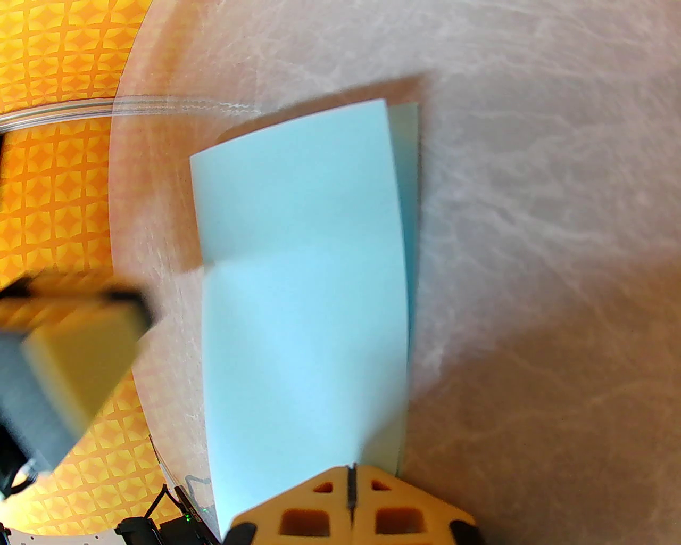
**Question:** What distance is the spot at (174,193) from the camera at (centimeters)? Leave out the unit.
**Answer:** 17.7

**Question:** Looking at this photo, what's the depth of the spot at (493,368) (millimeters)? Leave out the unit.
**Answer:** 57

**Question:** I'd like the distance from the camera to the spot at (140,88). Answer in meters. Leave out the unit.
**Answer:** 0.260

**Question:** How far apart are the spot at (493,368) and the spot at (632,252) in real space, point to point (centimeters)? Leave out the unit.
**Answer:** 3.1

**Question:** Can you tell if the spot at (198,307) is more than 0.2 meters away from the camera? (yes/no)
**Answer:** No

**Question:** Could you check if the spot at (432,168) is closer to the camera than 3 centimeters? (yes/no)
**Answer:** No

